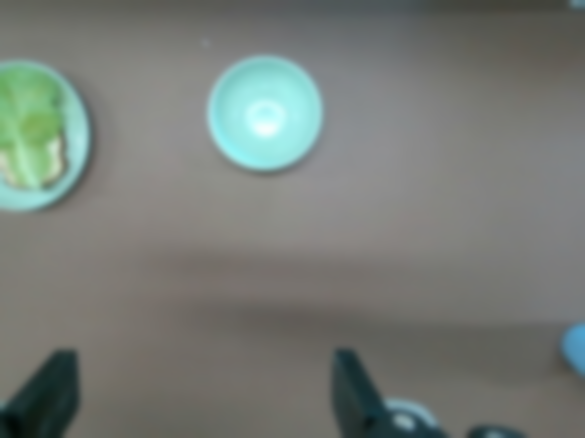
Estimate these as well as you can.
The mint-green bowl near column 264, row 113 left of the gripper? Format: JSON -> {"estimate": false}
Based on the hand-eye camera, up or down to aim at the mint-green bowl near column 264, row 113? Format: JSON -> {"estimate": "up"}
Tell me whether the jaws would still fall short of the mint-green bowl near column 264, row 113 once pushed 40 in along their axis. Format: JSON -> {"estimate": false}
